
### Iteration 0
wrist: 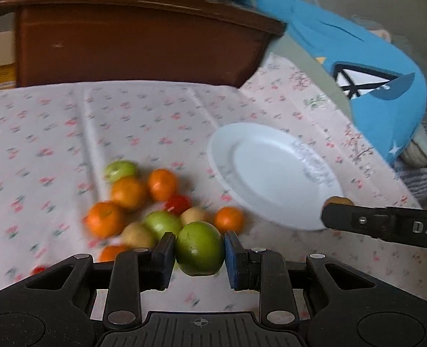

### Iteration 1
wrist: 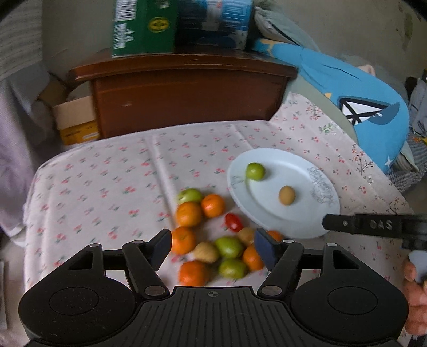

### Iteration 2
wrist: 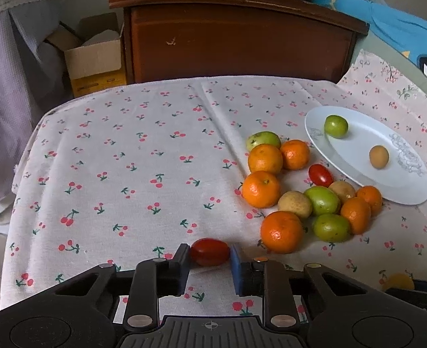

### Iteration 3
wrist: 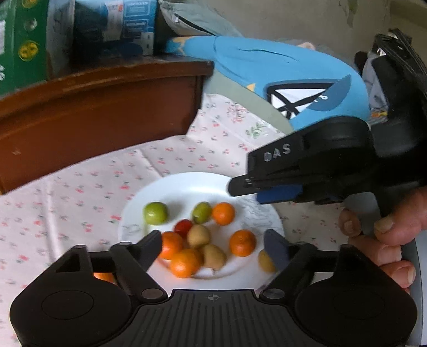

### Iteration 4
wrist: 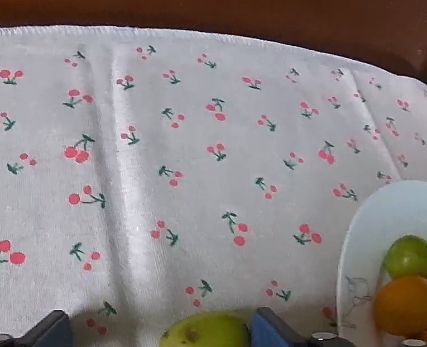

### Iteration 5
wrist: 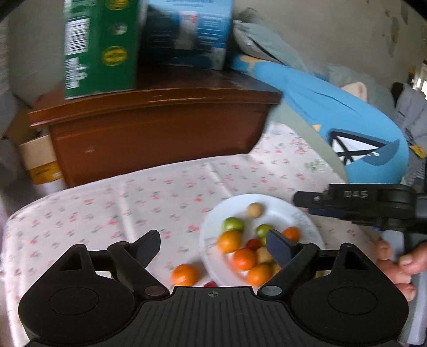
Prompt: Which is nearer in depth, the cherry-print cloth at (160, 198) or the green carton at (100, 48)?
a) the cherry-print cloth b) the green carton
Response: b) the green carton

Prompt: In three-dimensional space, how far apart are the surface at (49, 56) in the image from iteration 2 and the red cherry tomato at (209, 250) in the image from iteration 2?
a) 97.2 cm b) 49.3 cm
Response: b) 49.3 cm

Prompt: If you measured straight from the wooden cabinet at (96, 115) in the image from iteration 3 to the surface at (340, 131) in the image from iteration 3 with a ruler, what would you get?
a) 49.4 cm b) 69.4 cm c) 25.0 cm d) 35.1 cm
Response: d) 35.1 cm

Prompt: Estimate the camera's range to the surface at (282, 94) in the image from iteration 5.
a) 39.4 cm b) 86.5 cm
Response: a) 39.4 cm

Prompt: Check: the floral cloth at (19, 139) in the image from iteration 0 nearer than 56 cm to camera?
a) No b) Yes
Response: b) Yes

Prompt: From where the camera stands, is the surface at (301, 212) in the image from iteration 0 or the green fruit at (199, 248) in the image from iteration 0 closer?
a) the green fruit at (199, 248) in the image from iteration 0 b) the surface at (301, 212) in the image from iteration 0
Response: a) the green fruit at (199, 248) in the image from iteration 0

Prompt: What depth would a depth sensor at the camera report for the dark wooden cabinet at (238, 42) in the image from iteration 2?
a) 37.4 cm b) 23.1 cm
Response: a) 37.4 cm

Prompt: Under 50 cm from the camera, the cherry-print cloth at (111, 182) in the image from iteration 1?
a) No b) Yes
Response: b) Yes

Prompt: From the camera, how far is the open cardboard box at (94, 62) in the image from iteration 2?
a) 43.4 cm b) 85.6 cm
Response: a) 43.4 cm

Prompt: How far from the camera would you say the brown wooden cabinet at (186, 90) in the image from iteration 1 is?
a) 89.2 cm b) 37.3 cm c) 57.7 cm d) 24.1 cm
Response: b) 37.3 cm

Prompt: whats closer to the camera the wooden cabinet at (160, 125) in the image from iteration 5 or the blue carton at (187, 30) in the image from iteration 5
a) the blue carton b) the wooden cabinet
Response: b) the wooden cabinet

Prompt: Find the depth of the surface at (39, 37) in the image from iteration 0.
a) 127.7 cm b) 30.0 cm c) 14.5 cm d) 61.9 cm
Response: b) 30.0 cm

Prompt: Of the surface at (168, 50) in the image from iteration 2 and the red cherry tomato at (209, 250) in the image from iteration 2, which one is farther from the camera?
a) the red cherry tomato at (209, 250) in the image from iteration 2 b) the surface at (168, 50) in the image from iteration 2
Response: b) the surface at (168, 50) in the image from iteration 2

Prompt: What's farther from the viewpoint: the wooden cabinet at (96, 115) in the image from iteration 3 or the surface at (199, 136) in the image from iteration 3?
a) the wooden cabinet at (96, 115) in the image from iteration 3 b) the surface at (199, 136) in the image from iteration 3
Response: b) the surface at (199, 136) in the image from iteration 3

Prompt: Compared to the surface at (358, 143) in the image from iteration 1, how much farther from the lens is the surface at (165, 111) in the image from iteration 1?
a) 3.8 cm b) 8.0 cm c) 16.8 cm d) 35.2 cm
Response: b) 8.0 cm

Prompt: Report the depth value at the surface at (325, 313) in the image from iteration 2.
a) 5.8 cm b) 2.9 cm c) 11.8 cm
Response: a) 5.8 cm

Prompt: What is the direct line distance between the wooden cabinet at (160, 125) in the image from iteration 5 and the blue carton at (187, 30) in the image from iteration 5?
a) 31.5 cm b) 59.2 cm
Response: a) 31.5 cm

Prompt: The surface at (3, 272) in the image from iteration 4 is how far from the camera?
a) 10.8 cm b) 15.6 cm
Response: b) 15.6 cm

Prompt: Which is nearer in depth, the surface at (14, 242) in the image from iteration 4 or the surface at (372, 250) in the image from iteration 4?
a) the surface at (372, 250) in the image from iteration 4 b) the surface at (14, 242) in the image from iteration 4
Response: b) the surface at (14, 242) in the image from iteration 4

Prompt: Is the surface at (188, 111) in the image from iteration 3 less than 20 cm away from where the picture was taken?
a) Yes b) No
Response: b) No

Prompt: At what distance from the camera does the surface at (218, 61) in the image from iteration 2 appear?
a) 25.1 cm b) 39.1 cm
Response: b) 39.1 cm

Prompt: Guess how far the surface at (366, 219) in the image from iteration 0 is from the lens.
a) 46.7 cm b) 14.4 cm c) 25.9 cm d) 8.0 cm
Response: b) 14.4 cm

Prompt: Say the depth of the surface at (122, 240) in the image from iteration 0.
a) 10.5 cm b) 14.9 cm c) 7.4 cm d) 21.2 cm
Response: d) 21.2 cm

